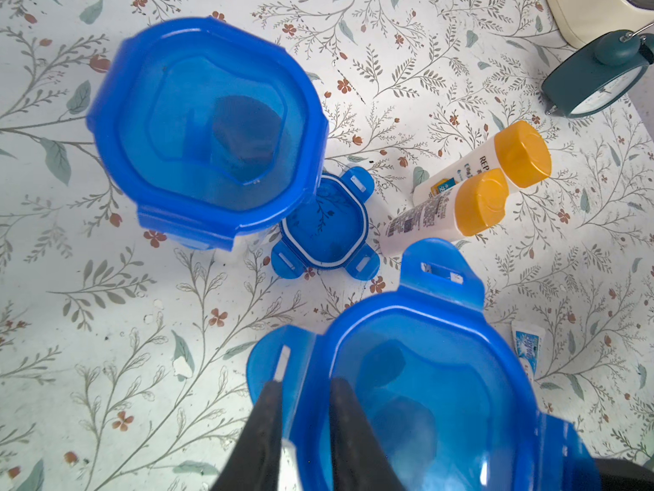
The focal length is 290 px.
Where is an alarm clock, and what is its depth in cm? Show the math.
Pixel: (593, 78)
Edges: (591, 41), (626, 91)
Span in the image = sqrt((626 - 591)^2 + (91 - 41)^2) = 61 px
Real span: about 7.9 cm
Depth = focal length * real span / span in the image = 290 * 7.9 / 61 = 37.6 cm
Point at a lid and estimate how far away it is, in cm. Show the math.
Pixel: (168, 130)
Edges: (154, 26), (265, 228)
Span in the image = sqrt((265 - 154)^2 + (228 - 26)^2) = 230 px
Real span: about 8.9 cm
Depth = focal length * real span / span in the image = 290 * 8.9 / 230 = 11.2 cm
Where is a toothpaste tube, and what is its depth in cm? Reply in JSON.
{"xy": [527, 335], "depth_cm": 28.7}
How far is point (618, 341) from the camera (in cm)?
33.0
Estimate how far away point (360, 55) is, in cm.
31.9
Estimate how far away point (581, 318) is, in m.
0.324
